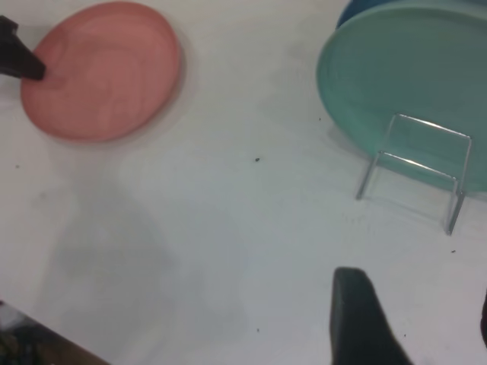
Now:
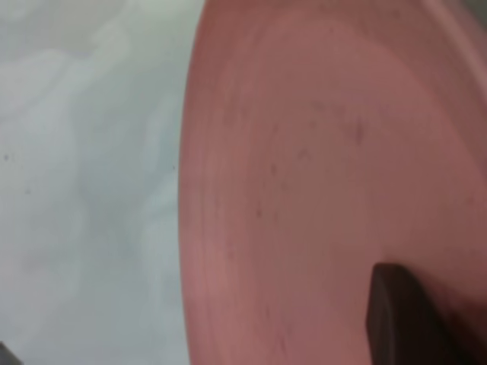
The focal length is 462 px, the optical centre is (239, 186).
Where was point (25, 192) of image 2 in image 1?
[41, 202]
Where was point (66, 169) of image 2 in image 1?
[79, 182]
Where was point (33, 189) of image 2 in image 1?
[48, 199]
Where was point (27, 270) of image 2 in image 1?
[51, 263]
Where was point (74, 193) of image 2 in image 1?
[88, 200]
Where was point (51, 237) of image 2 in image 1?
[71, 235]
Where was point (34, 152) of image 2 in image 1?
[46, 170]
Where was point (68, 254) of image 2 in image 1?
[88, 247]
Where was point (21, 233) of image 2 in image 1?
[41, 235]
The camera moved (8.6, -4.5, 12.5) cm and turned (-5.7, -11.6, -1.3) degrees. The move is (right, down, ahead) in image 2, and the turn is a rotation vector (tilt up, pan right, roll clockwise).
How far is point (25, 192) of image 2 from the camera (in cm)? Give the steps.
In image 1: (41, 202)
Lens distortion: small
Without the rotation = (41, 202) rotated by (5.7, 11.6, 1.3) degrees = (144, 153)
Disparity in x = 144 − 25 = 119 px
Pixels from centre = 144 − 239 = -95 px
Depth = (focal length × move right − pixels from centre × move ahead) ÷ disparity = (462 × 8.6 − (-95) × 12.5) ÷ 119 = (3973.2 − (-1187.5)) ÷ 119 = 5160.7 ÷ 119 = 43.4 cm
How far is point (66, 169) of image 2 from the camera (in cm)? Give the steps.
In image 1: (79, 182)
Lens distortion: small
Without the rotation = (79, 182) rotated by (5.7, 11.6, 1.3) degrees = (178, 135)
Disparity in x = 178 − 66 = 112 px
Pixels from centre = 178 − 239 = -61 px
Depth = (focal length × move right − pixels from centre × move ahead) ÷ disparity = (462 × 8.6 − (-61) × 12.5) ÷ 112 = (3973.2 − (-762.5)) ÷ 112 = 4735.7 ÷ 112 = 42.3 cm
